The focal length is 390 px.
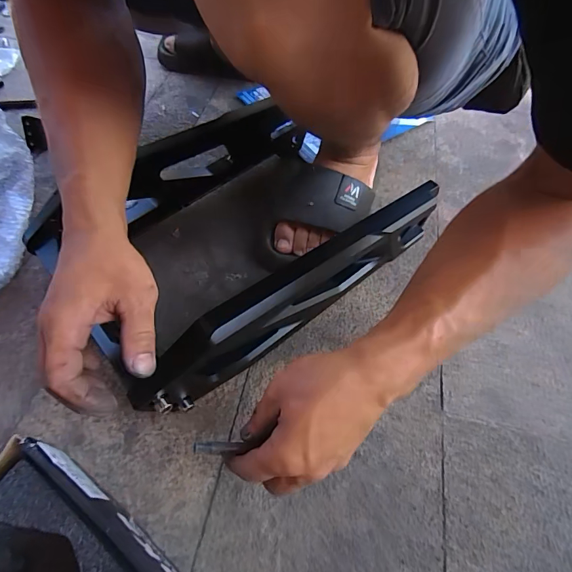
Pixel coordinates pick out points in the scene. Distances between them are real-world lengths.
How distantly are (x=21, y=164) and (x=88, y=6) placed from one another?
1.033ft

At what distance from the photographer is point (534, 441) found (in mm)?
384

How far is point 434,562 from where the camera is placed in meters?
0.33

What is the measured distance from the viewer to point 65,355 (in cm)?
25.8

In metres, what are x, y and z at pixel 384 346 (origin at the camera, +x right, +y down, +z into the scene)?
(0.063, 0.038, 0.251)

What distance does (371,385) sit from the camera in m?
0.25

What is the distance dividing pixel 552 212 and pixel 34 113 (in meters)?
0.68

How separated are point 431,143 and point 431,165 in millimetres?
56

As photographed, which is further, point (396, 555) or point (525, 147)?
point (525, 147)

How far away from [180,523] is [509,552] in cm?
28.0

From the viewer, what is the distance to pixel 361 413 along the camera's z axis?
0.829 ft

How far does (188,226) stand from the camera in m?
0.52

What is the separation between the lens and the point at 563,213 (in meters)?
0.24

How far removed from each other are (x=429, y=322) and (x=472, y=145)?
0.52m

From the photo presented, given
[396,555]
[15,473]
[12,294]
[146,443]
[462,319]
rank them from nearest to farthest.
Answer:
[462,319], [15,473], [396,555], [146,443], [12,294]

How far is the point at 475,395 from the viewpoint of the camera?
1.338 ft

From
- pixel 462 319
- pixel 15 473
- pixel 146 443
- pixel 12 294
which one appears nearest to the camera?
pixel 462 319

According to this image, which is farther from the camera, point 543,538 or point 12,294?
point 12,294

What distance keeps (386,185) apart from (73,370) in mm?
485

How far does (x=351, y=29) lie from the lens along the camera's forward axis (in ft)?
0.68

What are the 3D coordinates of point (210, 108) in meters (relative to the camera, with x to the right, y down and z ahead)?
(-0.130, -0.307, 0.678)

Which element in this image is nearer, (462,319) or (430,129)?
(462,319)

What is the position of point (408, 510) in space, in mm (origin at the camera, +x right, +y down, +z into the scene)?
(109, 199, 346)
